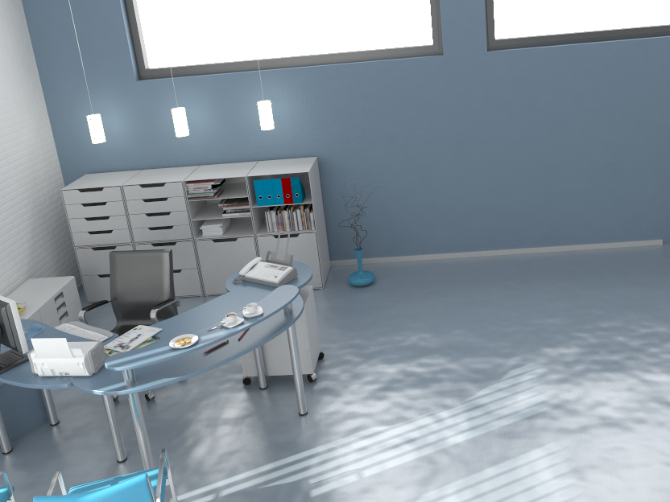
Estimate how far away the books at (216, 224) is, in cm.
674.0
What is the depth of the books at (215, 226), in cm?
674.7
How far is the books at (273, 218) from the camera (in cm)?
662.4
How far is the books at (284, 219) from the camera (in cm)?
661.9
